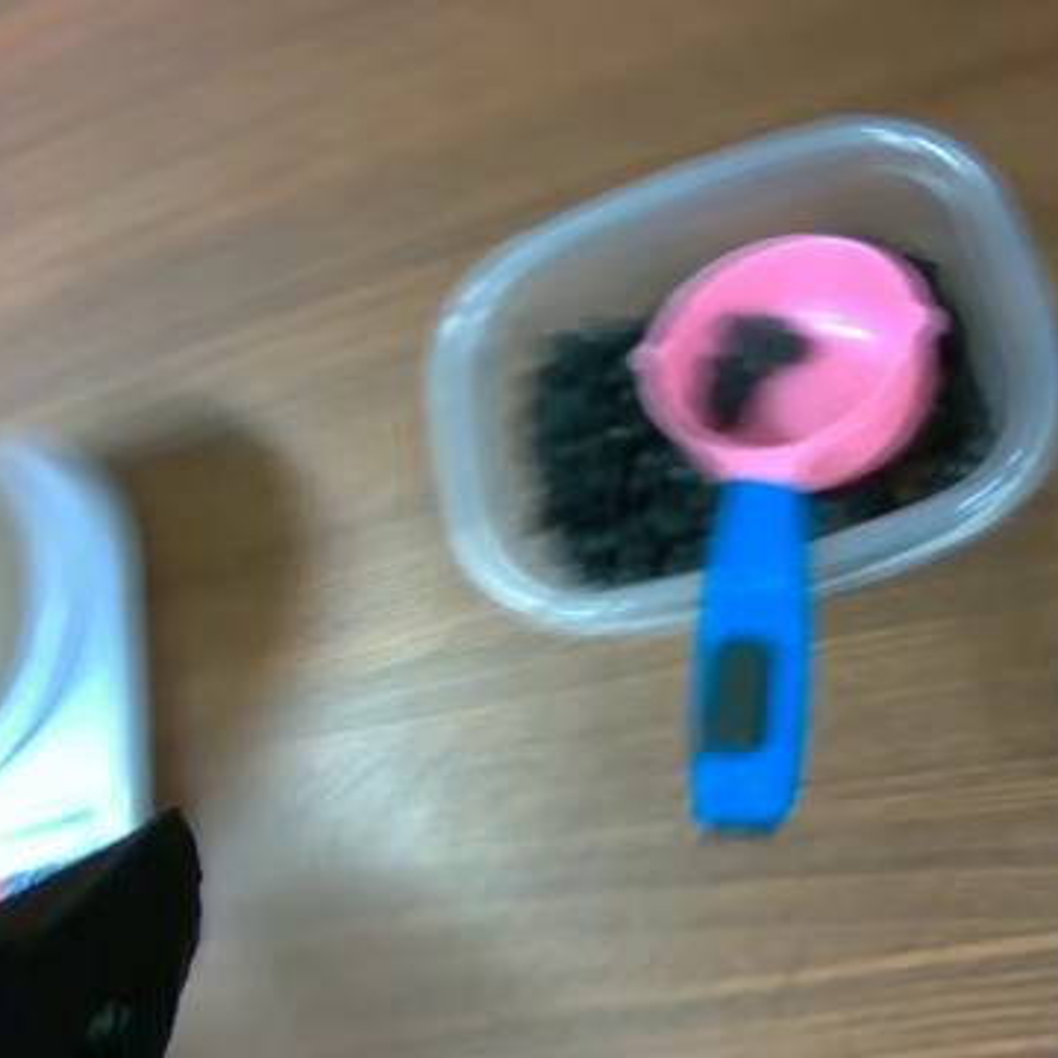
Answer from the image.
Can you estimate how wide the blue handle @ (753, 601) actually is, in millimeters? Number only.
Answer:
25
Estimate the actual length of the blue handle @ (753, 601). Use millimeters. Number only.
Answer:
81
